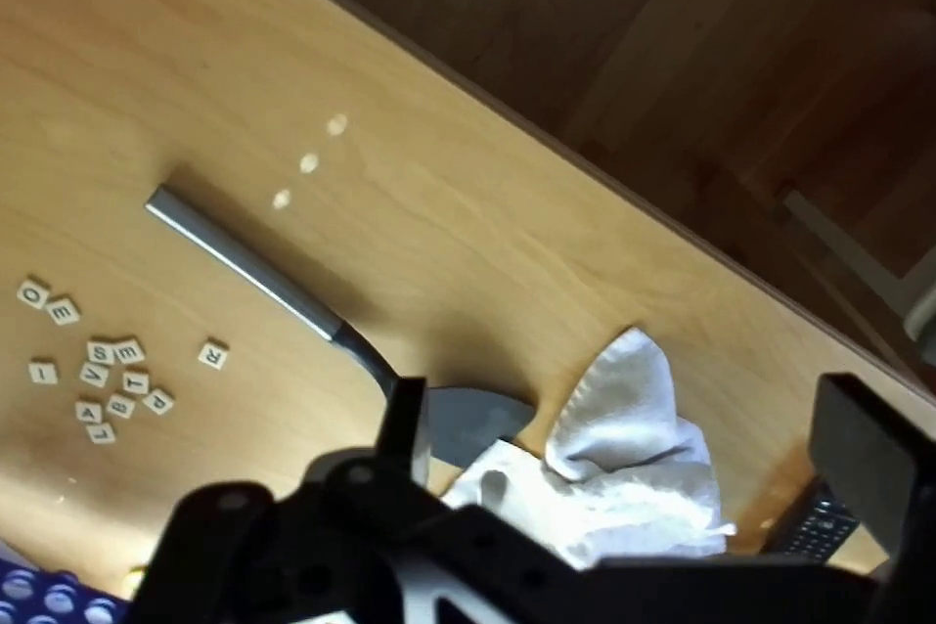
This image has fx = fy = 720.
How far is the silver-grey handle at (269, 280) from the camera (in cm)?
48.7
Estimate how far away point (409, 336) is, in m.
0.565
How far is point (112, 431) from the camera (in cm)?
61.5
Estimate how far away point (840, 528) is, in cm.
66.4
